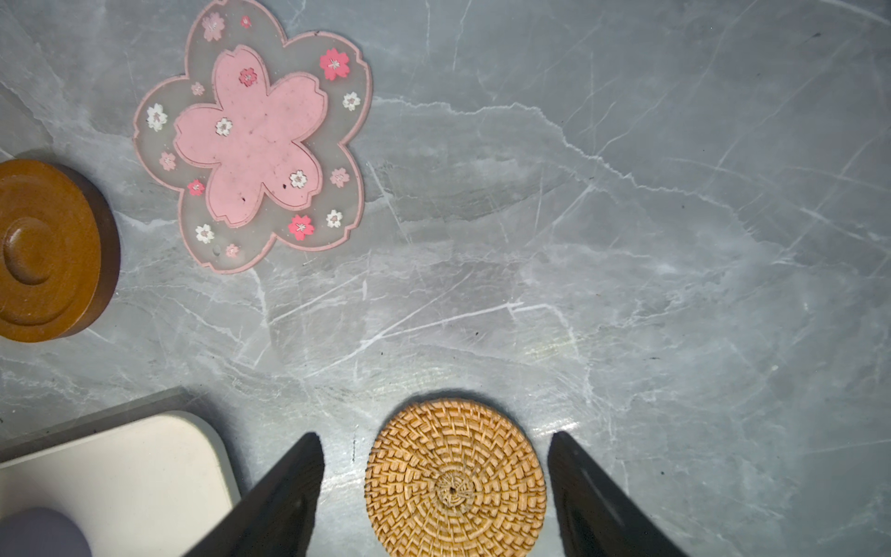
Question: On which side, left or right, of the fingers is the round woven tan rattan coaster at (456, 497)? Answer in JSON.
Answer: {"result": "right"}

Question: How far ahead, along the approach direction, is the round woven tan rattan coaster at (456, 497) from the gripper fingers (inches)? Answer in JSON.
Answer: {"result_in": 1.8}

